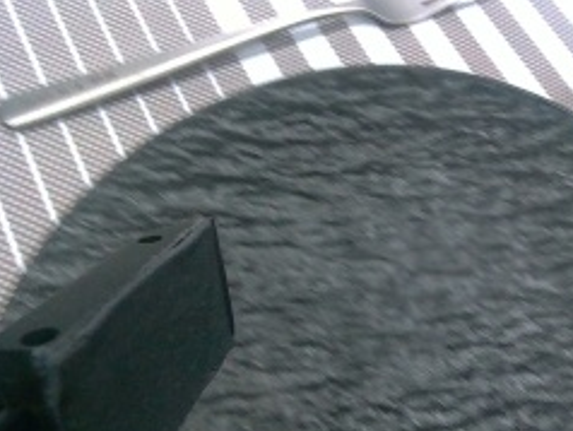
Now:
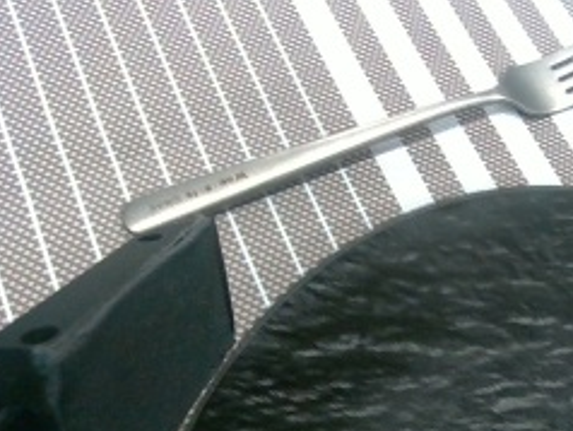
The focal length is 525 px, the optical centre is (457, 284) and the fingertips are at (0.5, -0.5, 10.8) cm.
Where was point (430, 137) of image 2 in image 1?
[293, 44]
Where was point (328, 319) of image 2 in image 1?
[176, 173]
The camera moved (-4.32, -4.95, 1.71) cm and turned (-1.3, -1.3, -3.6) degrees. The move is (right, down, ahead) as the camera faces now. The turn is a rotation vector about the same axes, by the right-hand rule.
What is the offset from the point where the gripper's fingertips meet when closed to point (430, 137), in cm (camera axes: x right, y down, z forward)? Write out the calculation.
In image 1: (293, 44)
Lens distortion: small
Corrected for the turn = (293, 44) rotated by (1.3, 1.3, 3.6) degrees = (320, 22)
Disparity in y = 22 - 137 = -115 px
Pixels from centre = 22 - 284 = -262 px
Depth = (focal length * move down - pixels from centre * move ahead) / disparity = (525 * (-4.95) - (-262) * 1.71) / (-115) = (-2598.75 - (-448.02)) / (-115) = -2150.73 / (-115) = 18.7 cm
Right of the camera = (x - centre x) * depth / focal length = (430 - 457) * 18.7 / 525 = -1.0 cm
Down from the camera = (y - centre y) * depth / focal length = (137 - 284) * 18.7 / 525 = -5.2 cm
Offset = (right, down, depth) - fingertips = (-1.0, -5.2, 18.7) - (0.5, -0.5, 10.8) = (-1.5, -4.7, 7.9) cm
Between the fingers? no
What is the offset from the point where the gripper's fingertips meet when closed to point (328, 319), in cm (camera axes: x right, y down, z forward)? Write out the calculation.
In image 1: (176, 173)
Lens distortion: small
Corrected for the turn = (176, 173) rotated by (1.3, 1.3, 3.6) degrees = (197, 145)
Disparity in y = 145 - 319 = -174 px
Pixels from centre = 145 - 284 = -139 px
Depth = (focal length * move down - pixels from centre * move ahead) / disparity = (525 * (-4.95) - (-139) * 1.71) / (-174) = (-2598.75 - (-237.69)) / (-174) = -2361.06 / (-174) = 13.6 cm
Right of the camera = (x - centre x) * depth / focal length = (328 - 457) * 13.6 / 525 = -3.3 cm
Down from the camera = (y - centre y) * depth / focal length = (319 - 284) * 13.6 / 525 = 0.9 cm
Offset = (right, down, depth) - fingertips = (-3.3, 0.9, 13.6) - (0.5, -0.5, 10.8) = (-3.8, 1.4, 2.8) cm
Between the fingers? no
